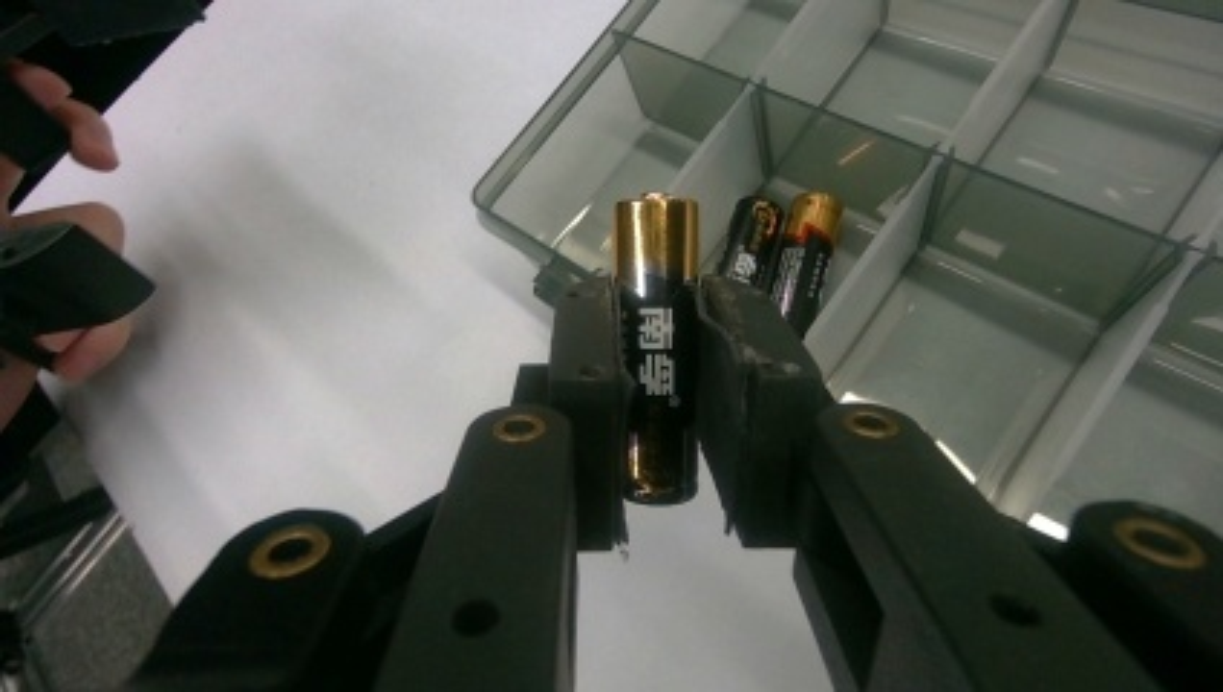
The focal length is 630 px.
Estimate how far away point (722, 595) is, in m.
0.15
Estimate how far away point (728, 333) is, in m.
0.08
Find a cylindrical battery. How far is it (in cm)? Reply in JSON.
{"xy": [656, 255], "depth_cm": 8.9}
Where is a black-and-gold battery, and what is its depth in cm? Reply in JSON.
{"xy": [811, 226], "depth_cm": 16.5}
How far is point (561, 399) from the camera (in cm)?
7.4
